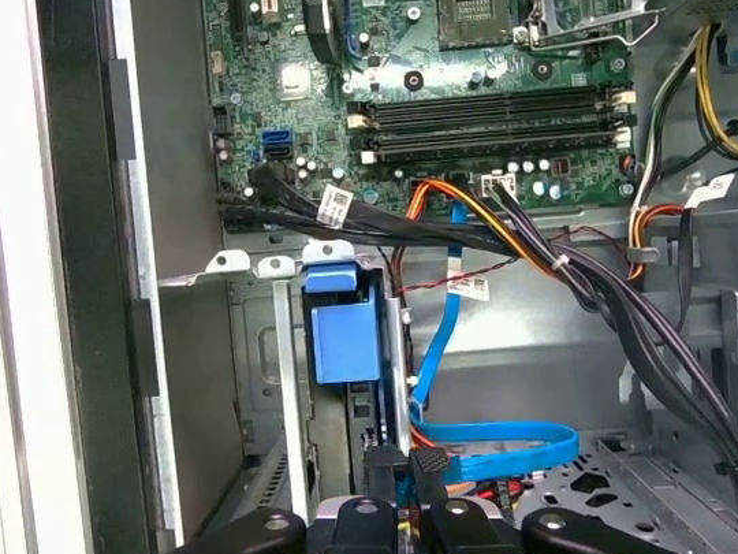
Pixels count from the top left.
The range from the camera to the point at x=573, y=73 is 31.2 cm.
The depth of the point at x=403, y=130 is 31.1 cm.
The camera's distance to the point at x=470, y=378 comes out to 34.3 cm.
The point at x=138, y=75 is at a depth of 19.6 cm.
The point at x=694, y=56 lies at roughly 29.7 cm from the camera.
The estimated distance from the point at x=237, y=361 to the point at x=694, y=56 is 32.1 cm.
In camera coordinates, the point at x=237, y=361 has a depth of 34.1 cm.
